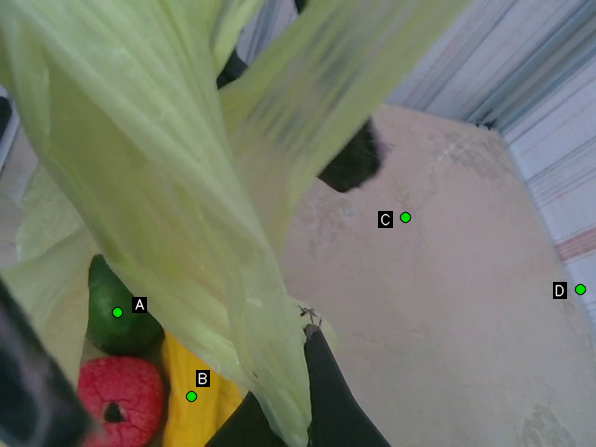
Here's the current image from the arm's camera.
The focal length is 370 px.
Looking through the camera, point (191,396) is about 8.9 inches away.
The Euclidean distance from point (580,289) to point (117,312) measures 25.0 inches.
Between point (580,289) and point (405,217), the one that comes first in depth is point (405,217).
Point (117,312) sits 9.6 inches from the camera.
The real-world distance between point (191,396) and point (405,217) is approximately 13.7 inches.
